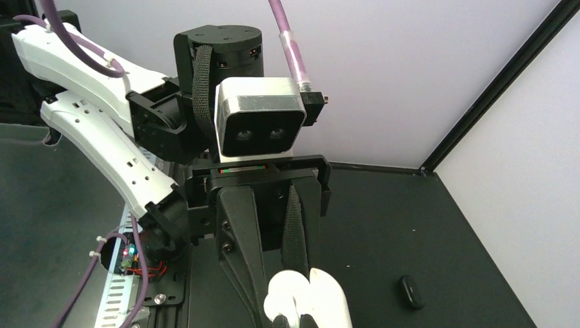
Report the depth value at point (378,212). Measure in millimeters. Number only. 746
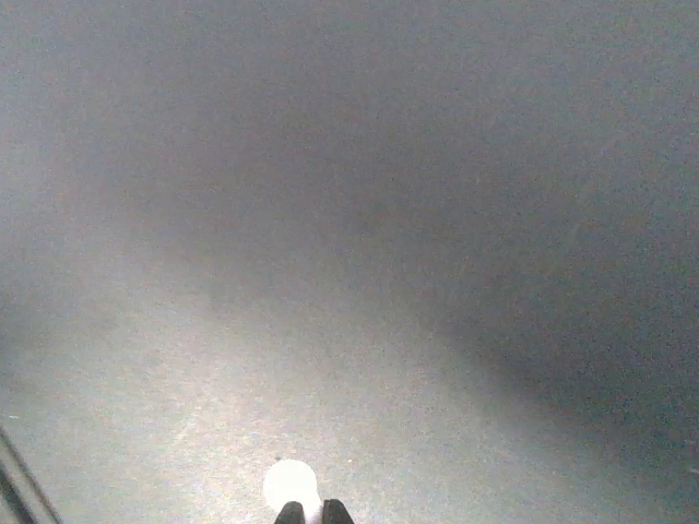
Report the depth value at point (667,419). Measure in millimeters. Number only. 197
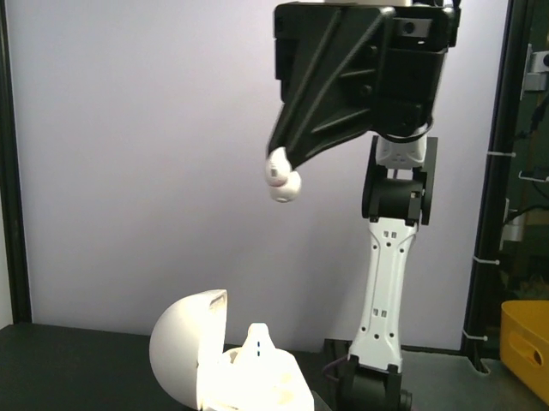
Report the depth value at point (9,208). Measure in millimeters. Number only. 798
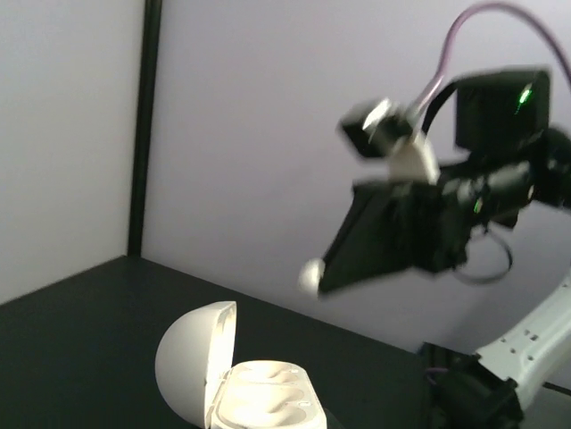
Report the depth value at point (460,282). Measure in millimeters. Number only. 763
